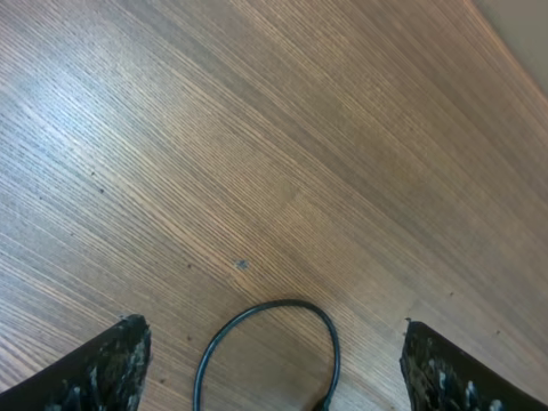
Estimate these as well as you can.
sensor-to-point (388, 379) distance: 35.4 cm.
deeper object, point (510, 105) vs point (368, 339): Point (510, 105).
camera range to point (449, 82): 37.8 cm.
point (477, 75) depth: 38.9 cm.
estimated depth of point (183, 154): 30.0 cm.
